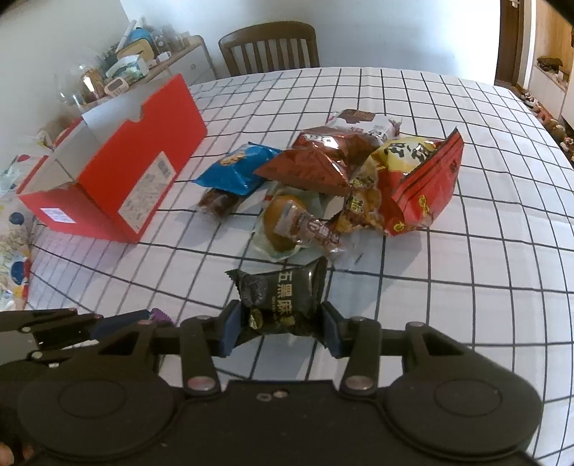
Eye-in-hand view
[INFO] greater camera distance (the black snack packet at (283, 299), the spot at pixel (154, 153)): the spot at pixel (154, 153)
[INFO] the black snack packet at (283, 299) to the red-yellow bag at (413, 179) dist: 0.100 m
[INFO] the red-yellow bag at (413, 179) depth value: 0.139 m
[INFO] lens-to-wooden chair at (269, 47) distance: 0.869 m
[INFO] sensor-to-spot at pixel (158, 185) distance: 0.284 m
[INFO] closer to viewer the black grid at (466, 287) vs the blue packet at (239, 169): the black grid
[INFO] distance camera to the brown bag at (316, 161): 0.201 m
[INFO] camera-to-spot at pixel (141, 128) distance: 0.242 m
